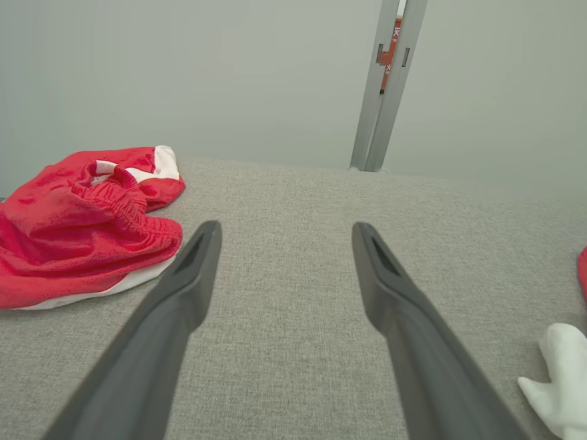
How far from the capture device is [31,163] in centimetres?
73.6

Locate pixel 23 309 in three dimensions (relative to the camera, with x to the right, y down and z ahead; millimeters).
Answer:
(-178, 59, 201)

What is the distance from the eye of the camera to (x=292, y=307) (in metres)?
0.23

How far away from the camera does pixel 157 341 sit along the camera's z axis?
6.7 cm

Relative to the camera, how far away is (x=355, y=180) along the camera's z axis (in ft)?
1.39

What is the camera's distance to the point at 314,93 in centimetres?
66.9

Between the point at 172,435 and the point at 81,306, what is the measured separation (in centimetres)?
11.2

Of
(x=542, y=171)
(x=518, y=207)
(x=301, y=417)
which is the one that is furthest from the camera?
(x=542, y=171)

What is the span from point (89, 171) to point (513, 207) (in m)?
0.46

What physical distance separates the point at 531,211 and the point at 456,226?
0.13 metres

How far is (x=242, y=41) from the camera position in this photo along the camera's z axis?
0.61 metres

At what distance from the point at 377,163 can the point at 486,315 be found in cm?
55.9

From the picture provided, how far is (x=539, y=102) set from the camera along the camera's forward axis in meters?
0.68

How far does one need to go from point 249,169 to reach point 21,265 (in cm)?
26.7

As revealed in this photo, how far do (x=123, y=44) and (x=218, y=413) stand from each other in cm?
68.7

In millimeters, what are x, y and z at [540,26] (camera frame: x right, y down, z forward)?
(462, -363, 605)

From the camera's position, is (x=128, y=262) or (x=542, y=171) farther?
(x=542, y=171)

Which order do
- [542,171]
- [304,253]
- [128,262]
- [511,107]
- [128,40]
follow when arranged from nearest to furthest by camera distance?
[128,262] → [304,253] → [128,40] → [511,107] → [542,171]

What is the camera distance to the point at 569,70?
2.127 ft

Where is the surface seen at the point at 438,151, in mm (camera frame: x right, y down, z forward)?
(325, -156, 743)

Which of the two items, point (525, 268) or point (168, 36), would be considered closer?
point (525, 268)

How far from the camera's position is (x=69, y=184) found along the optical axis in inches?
11.32

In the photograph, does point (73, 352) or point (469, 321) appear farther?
point (469, 321)
